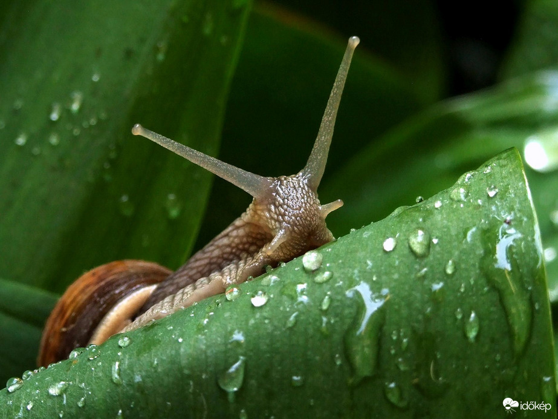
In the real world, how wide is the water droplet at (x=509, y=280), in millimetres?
5 millimetres.
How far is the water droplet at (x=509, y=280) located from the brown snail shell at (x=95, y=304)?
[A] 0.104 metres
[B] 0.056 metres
[B] 0.056 metres
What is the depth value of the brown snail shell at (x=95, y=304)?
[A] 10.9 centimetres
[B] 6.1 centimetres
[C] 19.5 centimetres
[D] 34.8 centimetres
[A] 10.9 centimetres
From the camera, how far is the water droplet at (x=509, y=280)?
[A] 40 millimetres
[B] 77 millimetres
[B] 77 millimetres
